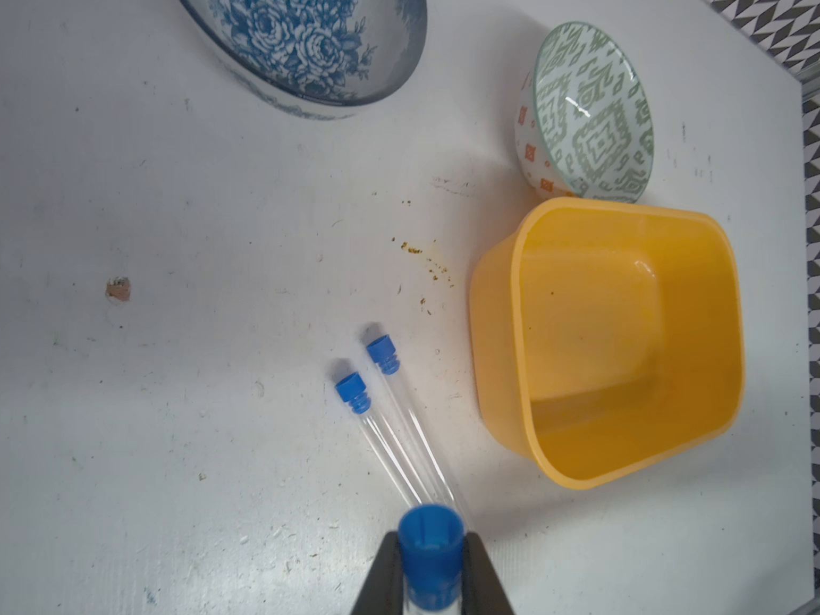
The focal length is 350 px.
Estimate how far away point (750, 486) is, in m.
0.439
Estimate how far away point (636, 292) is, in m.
0.347
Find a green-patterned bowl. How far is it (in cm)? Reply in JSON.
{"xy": [583, 121], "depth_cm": 28.6}
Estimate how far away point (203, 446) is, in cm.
18.6
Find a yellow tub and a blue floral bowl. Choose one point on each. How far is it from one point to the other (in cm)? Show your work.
Yellow tub: at (608, 356), depth ≈ 32.7 cm
Blue floral bowl: at (321, 55), depth ≈ 20.3 cm
Difference across the image ≈ 28.5 cm
Depth difference = 32.7 − 20.3 = 12.4 cm
Straight-line distance = √(difference across the image² + depth difference²) = √(28.5² + 12.4²) = 31.1 cm
